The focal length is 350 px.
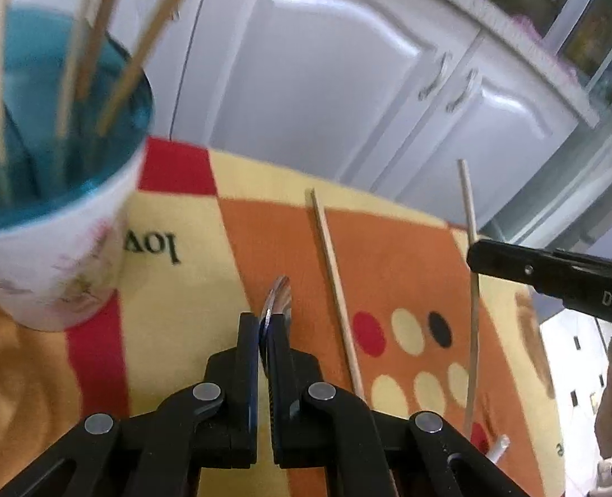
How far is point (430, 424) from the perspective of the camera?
70 millimetres

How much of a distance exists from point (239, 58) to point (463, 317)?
18.71 inches

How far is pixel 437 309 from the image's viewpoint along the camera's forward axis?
297 mm

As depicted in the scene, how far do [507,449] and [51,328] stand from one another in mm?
370

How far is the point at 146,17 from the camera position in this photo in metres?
0.38

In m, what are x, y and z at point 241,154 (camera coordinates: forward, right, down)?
(0.643, -0.122, -0.183)

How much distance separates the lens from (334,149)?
2.181 feet

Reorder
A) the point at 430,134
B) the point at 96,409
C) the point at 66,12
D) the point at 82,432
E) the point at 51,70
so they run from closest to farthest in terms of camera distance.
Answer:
the point at 82,432 < the point at 51,70 < the point at 96,409 < the point at 66,12 < the point at 430,134

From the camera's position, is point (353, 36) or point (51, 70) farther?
point (353, 36)

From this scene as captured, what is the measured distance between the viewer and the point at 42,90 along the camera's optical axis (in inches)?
4.93

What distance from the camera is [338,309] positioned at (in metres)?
0.25

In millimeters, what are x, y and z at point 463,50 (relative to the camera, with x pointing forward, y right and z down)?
(492, 292, -343)

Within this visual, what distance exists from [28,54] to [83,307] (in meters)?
0.14

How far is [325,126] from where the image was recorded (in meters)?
0.62

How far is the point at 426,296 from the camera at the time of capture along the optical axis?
0.30 m

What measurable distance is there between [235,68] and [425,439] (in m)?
0.56

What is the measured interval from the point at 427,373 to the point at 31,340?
0.911 ft

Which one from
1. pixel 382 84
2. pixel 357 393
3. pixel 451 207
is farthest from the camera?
pixel 451 207

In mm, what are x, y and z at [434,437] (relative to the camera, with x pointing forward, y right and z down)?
(66, 30, 42)

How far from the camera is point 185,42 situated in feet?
1.43

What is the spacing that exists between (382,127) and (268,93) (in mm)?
230
